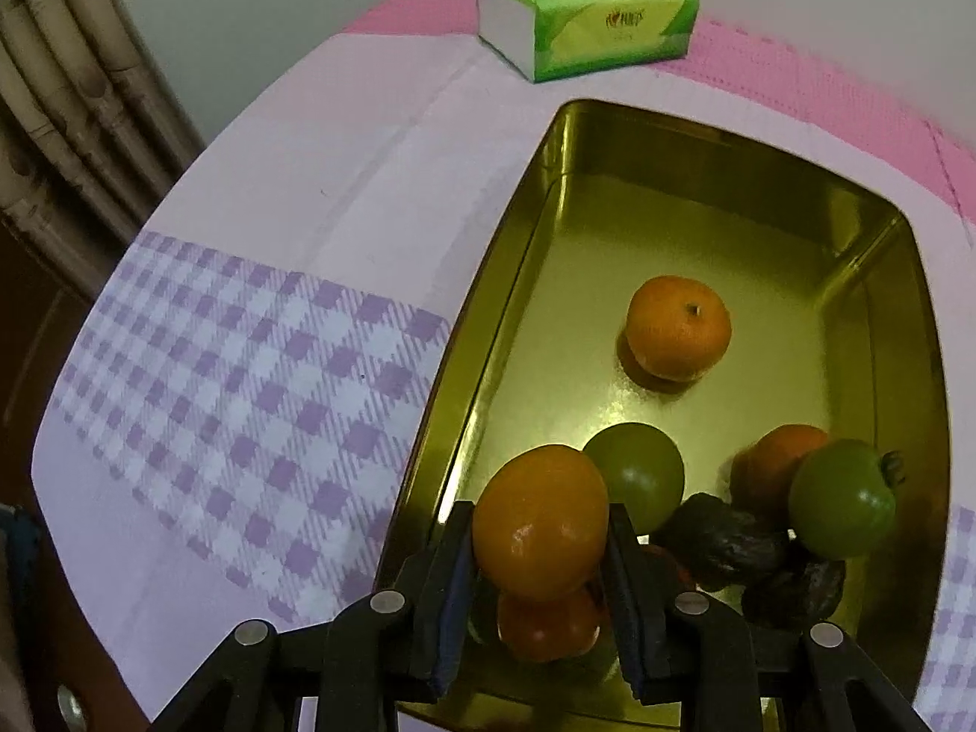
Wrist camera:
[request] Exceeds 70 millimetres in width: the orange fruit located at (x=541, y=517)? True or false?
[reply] False.
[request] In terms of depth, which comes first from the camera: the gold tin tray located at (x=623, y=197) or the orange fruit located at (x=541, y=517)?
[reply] The orange fruit.
